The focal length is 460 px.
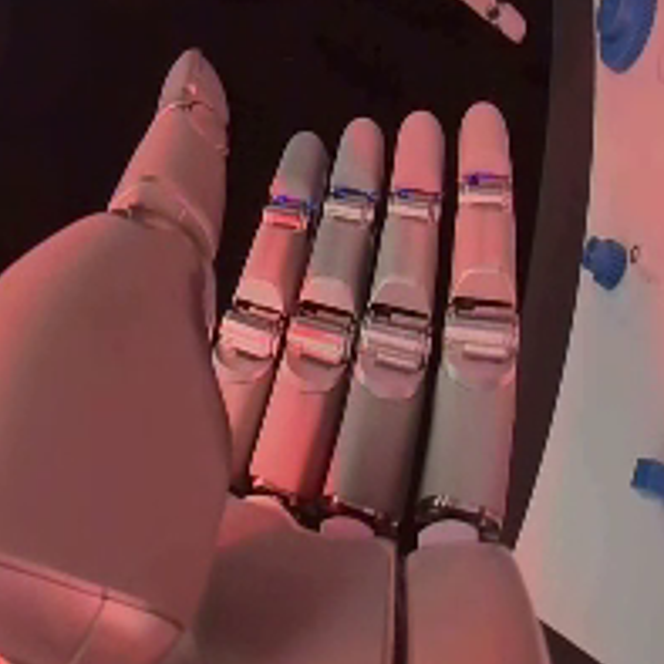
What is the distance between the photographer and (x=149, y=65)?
0.562m

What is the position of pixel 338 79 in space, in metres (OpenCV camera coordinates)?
(0.021, -0.263, 0.582)

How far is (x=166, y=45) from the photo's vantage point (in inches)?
22.38

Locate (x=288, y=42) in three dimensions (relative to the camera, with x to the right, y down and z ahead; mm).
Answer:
(-45, -315, 583)

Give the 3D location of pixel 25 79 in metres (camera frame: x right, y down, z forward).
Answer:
(-0.457, -0.310, 0.542)

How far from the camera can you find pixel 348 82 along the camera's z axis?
58.2cm

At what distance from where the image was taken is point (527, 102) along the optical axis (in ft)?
1.969

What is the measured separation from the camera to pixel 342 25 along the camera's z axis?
0.593 metres

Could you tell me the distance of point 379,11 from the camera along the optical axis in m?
0.600

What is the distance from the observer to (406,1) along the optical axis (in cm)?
60.7

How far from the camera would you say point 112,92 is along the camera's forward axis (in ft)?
1.809

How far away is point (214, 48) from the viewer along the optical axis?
0.573 m
